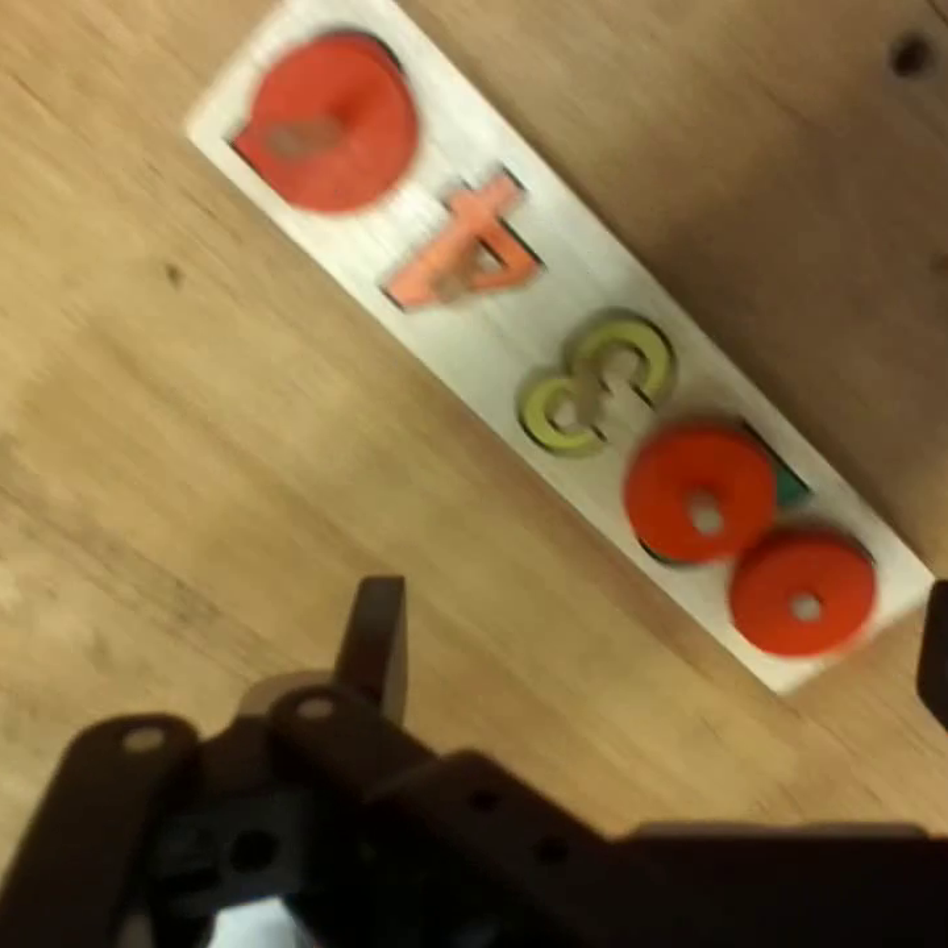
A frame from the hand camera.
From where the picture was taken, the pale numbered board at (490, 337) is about 9.5 inches away.
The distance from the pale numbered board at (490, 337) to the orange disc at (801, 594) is 4.0 inches.
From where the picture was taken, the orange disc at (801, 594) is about 9.6 inches away.
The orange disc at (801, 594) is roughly 1.4 inches across.
